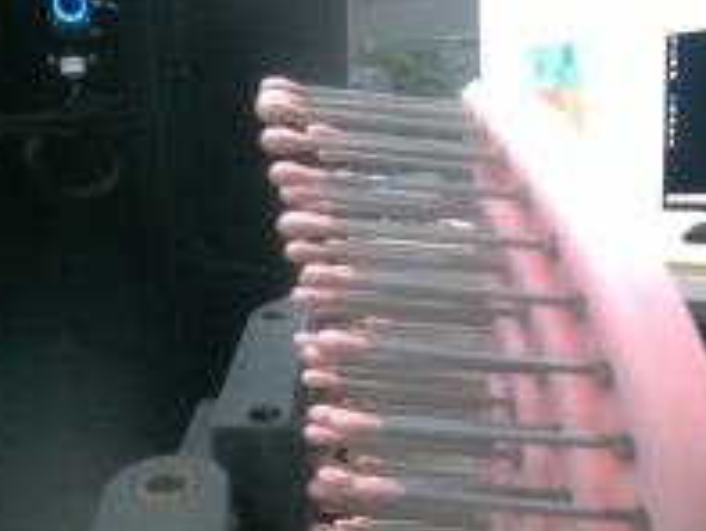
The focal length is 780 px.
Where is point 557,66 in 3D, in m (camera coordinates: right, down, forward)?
(1.138, -1.102, 4.388)

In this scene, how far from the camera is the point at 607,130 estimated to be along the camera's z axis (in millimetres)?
4281

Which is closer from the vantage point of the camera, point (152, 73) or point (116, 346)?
point (152, 73)

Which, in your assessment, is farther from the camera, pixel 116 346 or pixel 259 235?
pixel 116 346

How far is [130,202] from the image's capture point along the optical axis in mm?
1538

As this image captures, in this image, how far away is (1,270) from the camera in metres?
1.396

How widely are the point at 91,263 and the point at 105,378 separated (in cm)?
23.3

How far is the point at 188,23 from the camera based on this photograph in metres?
1.423

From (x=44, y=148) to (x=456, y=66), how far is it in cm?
360.7

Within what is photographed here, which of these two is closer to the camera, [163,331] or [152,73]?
[152,73]

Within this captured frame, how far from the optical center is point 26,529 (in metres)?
1.446

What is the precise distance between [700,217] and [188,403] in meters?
1.120

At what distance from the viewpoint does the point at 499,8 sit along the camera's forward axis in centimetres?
454.3

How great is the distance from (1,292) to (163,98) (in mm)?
453

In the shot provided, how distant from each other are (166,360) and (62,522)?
0.371 meters

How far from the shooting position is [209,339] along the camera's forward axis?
1.500 m

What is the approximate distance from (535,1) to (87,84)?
349.3cm

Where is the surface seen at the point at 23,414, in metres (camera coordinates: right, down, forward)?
(-0.612, 0.278, 1.437)

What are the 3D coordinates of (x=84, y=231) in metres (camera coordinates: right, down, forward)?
(-0.520, -0.064, 1.519)

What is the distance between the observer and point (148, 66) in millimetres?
1423

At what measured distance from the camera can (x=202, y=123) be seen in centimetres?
144.9
